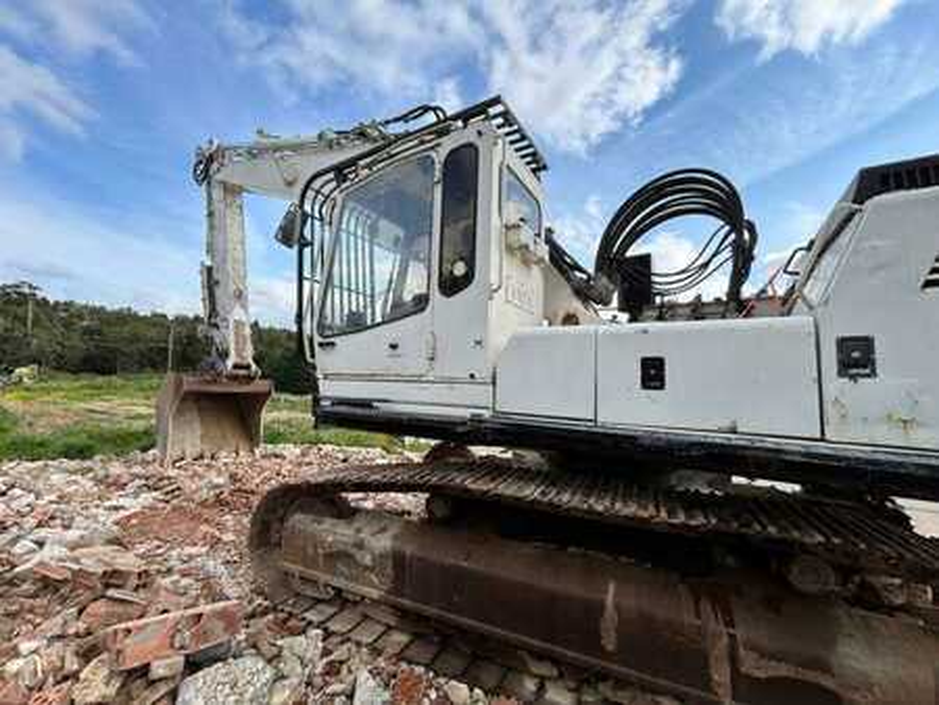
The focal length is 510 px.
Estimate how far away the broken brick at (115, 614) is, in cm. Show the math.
Edge pixels: (83, 624), (141, 605)
Real size ≈ 31.3 cm
Size in the image = √((141 - 83)² + (624 - 605)²) = 61 px
Depth = focal length × real size / size in the image = 510 × 31.3 / 61 = 261.7 cm
